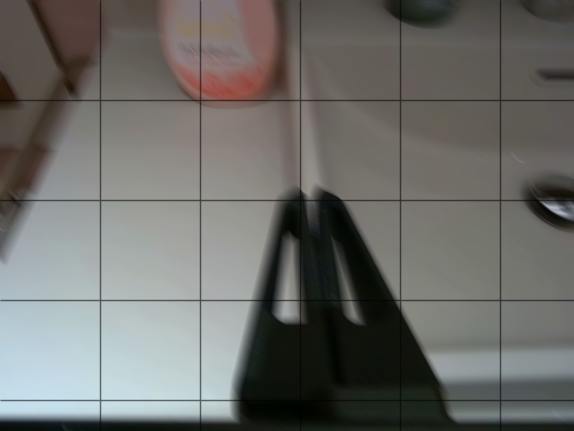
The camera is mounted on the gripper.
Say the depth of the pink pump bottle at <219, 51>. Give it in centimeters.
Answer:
~39.3 cm
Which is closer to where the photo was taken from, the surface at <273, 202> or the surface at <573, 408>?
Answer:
The surface at <573, 408>
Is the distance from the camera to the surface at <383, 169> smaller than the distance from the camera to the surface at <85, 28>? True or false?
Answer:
True
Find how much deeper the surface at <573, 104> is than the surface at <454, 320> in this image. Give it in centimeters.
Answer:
~13.4 cm
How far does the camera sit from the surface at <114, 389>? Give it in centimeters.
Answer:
~26.0 cm
